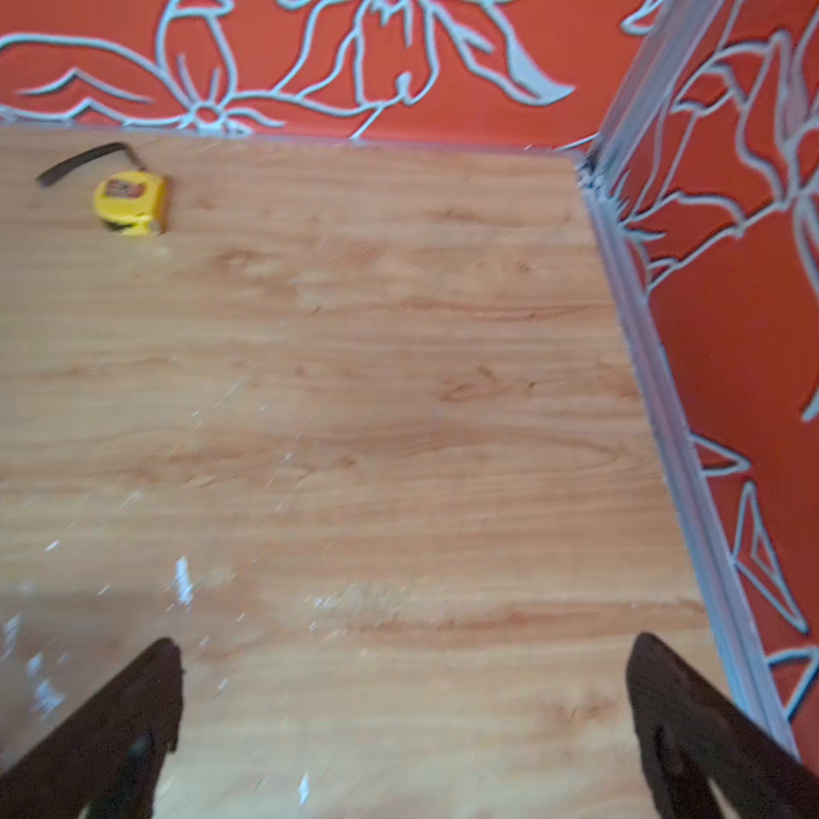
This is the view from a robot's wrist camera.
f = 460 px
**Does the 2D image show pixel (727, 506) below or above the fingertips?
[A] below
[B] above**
B

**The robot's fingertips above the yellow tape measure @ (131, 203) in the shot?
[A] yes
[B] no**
B

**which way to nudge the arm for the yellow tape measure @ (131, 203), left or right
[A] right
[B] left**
B

